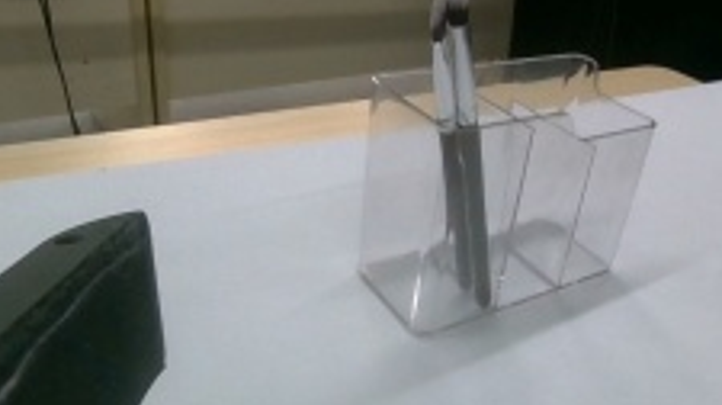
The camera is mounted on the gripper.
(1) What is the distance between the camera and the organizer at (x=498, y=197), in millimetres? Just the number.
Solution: 288
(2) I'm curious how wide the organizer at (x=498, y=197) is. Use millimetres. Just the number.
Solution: 131
